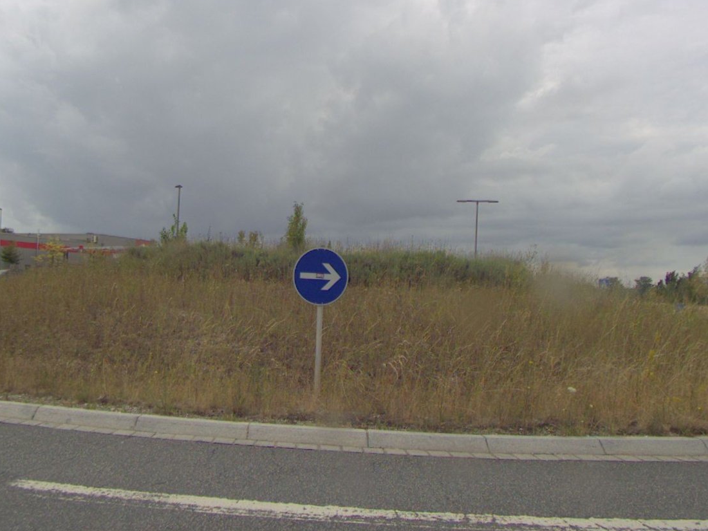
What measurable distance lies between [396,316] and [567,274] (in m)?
5.98

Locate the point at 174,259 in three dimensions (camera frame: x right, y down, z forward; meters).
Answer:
(-3.96, -0.13, 13.59)

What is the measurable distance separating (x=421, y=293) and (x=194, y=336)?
4.19 m

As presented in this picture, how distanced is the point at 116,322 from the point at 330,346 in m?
3.56

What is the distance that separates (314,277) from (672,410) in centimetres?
378

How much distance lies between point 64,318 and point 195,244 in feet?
15.7

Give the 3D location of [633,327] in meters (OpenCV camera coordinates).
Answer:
(4.65, 1.02, 11.53)

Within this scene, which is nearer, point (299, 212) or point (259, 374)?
point (259, 374)

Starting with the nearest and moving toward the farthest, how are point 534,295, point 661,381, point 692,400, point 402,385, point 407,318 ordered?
point 402,385
point 692,400
point 661,381
point 407,318
point 534,295

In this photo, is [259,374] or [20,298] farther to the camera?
[20,298]

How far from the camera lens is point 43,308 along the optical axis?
1039 centimetres

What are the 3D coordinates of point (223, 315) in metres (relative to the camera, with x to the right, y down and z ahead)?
(-2.03, 0.75, 9.58)

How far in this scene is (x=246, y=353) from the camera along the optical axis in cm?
829

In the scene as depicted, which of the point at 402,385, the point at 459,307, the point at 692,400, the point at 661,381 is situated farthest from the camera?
the point at 459,307

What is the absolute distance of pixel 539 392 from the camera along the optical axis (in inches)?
275

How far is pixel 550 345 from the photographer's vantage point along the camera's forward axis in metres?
9.22

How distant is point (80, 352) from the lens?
27.1ft

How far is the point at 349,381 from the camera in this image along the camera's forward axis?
22.3ft

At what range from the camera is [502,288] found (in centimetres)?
1330

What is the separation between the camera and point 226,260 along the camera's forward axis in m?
12.8

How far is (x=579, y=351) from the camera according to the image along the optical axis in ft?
30.5

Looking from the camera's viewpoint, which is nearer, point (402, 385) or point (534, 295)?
point (402, 385)

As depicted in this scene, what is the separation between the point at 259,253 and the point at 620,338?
273 inches
